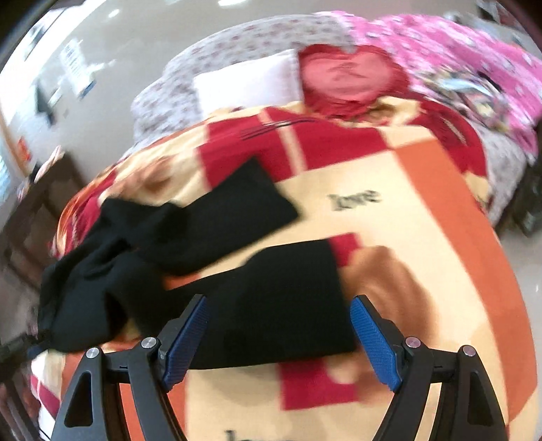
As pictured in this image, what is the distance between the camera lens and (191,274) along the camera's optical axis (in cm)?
22.4

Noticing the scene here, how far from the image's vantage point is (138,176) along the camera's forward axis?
326 mm

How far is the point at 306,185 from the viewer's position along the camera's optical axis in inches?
10.43

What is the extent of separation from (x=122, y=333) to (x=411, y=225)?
342 millimetres

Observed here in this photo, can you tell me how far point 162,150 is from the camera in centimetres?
43.5

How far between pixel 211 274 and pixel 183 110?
85.4cm

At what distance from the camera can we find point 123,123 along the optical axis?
1.089 meters

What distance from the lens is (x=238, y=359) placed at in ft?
0.421

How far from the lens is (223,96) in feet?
2.260

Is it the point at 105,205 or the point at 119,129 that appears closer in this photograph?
the point at 105,205

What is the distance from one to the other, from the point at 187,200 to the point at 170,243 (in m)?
0.082

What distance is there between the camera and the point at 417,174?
0.713 feet

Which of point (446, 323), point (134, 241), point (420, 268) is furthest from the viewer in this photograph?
point (134, 241)

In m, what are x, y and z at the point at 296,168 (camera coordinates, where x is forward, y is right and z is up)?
(0.275, 0.033, 0.068)

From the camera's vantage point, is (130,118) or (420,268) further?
(130,118)

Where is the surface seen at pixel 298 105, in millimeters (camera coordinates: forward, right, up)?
(476, 64, 282)

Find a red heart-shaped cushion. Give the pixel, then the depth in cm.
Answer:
[348,75], 60.9 cm

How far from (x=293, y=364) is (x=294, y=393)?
23 mm

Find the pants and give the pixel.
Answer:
(274,307)
